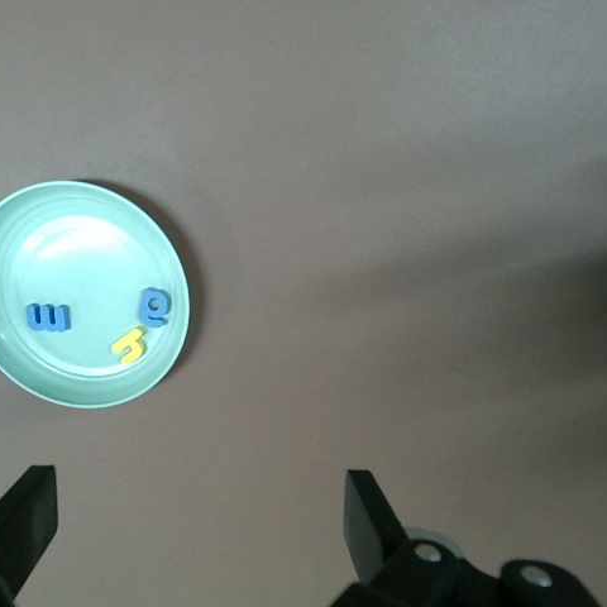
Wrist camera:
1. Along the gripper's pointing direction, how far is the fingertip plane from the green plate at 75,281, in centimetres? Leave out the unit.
27.4
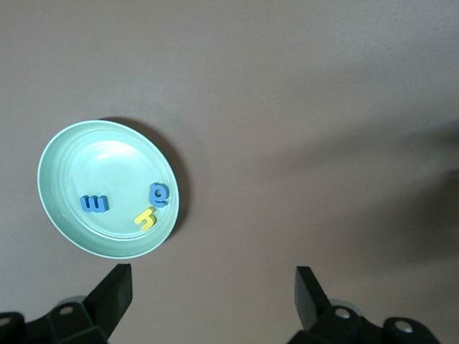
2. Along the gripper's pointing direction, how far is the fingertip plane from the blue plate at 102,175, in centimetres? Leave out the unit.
22.9
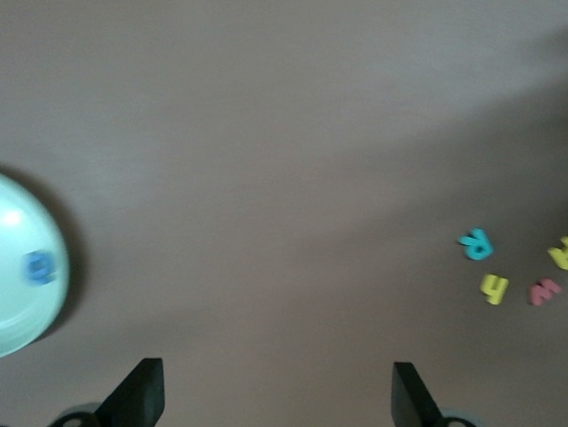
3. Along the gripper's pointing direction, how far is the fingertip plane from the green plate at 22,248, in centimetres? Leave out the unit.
23.0
